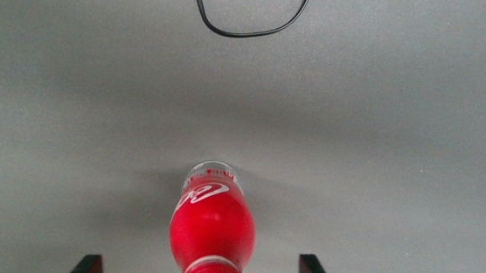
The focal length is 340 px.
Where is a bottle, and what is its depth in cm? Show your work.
Pixel: (212, 227)
Endpoints: (172, 252), (252, 252)
Apparent size = 252 - 172 = 80 px
Real size ≈ 4.2 cm
Depth = focal length * real size / apparent size = 340 * 4.2 / 80 = 17.9 cm
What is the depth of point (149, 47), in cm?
28.6
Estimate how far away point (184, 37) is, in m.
0.286
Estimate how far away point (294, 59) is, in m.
0.291
